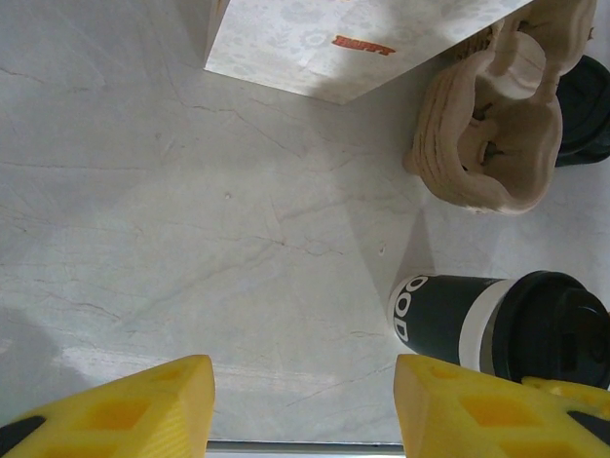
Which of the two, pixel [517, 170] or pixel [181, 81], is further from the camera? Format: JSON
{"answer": "pixel [517, 170]"}
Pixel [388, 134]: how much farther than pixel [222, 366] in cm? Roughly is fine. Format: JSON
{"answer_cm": 5}
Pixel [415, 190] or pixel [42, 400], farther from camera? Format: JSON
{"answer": "pixel [415, 190]"}
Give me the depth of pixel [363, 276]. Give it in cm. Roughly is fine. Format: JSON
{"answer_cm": 32}
